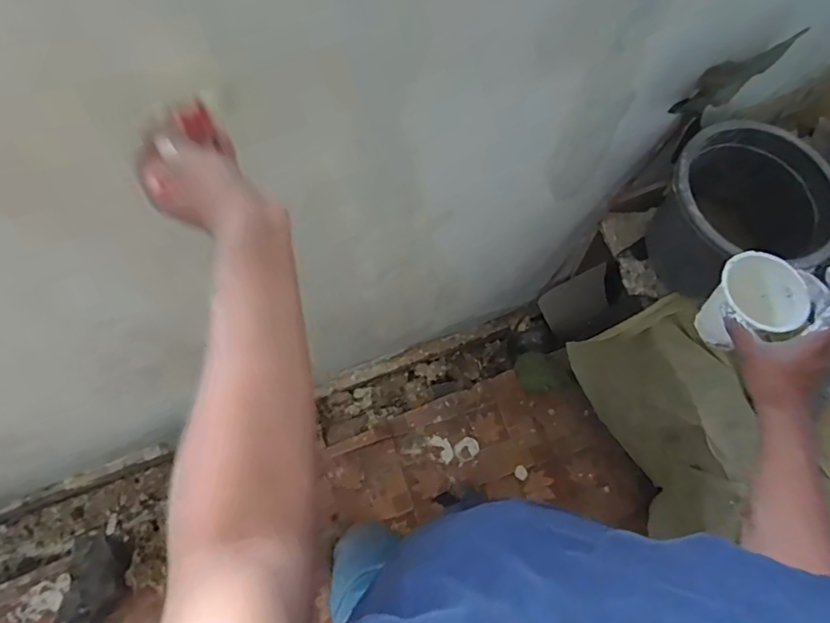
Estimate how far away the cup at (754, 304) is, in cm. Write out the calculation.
Opposite edges: (777, 256), (724, 351)
Real size ≈ 12.2 cm
Apparent size = √((777 - 724)² + (351 - 256)²) = 109 px
Focal length ≈ 530 px
Depth = focal length × real size / apparent size = 530 × 12.2 / 109 = 59.3 cm
